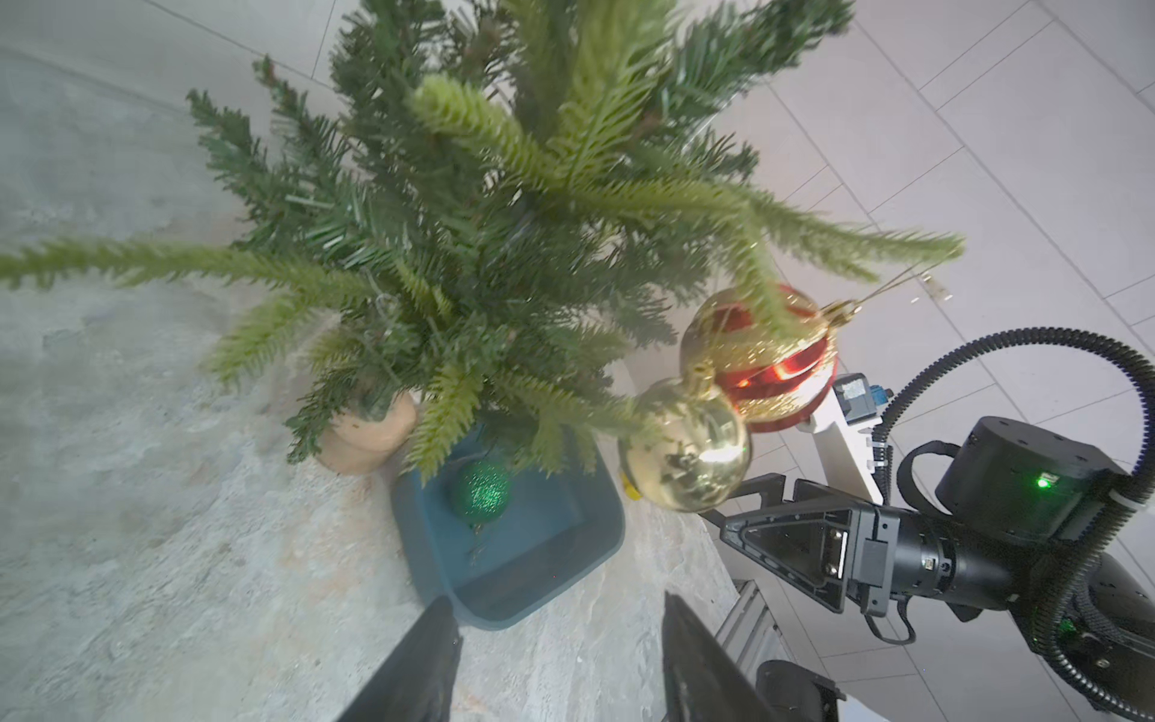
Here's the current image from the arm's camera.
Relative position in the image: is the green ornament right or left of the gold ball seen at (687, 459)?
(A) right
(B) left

B

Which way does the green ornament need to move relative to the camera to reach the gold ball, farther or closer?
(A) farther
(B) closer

B

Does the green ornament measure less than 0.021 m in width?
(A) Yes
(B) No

B

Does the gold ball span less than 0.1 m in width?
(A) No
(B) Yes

B

